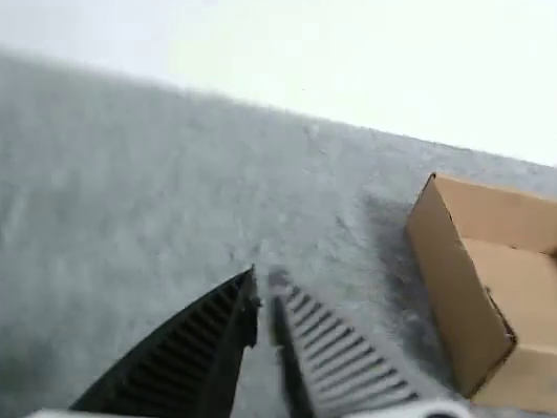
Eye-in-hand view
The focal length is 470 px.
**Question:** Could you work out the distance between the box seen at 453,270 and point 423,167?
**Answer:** 18.4cm

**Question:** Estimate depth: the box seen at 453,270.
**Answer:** 28.8cm

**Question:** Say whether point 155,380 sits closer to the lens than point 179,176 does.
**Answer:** Yes

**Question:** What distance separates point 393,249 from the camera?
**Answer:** 34.1cm

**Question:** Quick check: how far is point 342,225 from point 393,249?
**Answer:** 4.1cm

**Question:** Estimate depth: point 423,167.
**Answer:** 45.2cm

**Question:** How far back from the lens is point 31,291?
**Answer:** 24.6cm

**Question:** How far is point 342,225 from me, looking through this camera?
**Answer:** 35.0cm

